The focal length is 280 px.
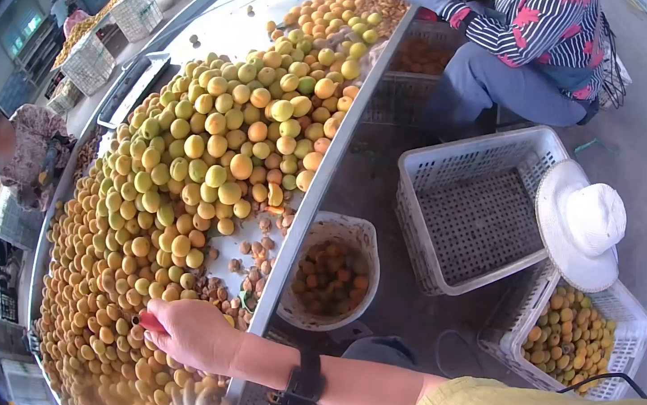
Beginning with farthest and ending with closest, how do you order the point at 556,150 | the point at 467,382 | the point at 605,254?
the point at 556,150 > the point at 605,254 > the point at 467,382

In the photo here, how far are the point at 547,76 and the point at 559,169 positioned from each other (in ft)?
0.889

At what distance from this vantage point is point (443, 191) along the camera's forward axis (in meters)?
0.877

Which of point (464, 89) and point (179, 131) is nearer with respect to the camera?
point (179, 131)

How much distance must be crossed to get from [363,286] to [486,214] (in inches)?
19.42

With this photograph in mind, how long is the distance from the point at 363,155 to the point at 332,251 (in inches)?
14.91

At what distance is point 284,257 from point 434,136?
703 mm

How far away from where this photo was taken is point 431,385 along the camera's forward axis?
23.1 cm

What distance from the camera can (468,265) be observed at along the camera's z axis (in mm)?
777

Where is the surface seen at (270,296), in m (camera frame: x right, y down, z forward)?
(-0.085, 0.142, 0.401)

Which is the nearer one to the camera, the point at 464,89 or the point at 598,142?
the point at 464,89

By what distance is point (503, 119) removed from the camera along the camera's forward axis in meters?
0.944

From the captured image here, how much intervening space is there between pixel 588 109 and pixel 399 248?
805mm

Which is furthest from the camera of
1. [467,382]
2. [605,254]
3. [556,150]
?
[556,150]

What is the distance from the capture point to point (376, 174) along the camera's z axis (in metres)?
0.940

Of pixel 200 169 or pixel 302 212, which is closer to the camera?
pixel 302 212

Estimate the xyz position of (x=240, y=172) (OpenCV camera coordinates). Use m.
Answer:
(-0.152, -0.054, 0.488)

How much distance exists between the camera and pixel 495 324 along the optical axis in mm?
630

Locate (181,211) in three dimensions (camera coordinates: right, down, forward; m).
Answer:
(-0.300, 0.018, 0.521)

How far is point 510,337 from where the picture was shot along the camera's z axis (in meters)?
0.502

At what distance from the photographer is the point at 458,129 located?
0.704 m

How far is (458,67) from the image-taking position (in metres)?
0.544

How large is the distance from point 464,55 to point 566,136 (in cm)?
80.4
